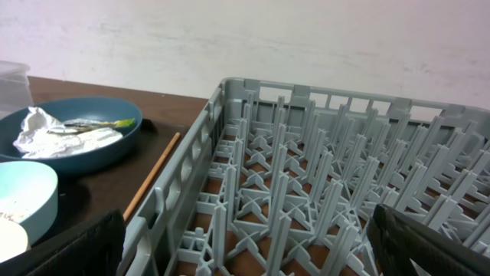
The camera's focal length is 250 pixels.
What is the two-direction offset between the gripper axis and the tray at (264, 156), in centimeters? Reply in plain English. The alignment correction needed for the tray at (264, 156) in the end effector's frame is 3.4 cm to the right and 12.8 cm down.
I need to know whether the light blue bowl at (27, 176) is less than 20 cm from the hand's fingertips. no
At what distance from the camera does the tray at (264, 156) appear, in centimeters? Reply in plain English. About 41.0 cm.
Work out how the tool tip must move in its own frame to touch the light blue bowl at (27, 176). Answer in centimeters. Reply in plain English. Go 25.5 cm to the left, 9.2 cm down and 17.1 cm forward.
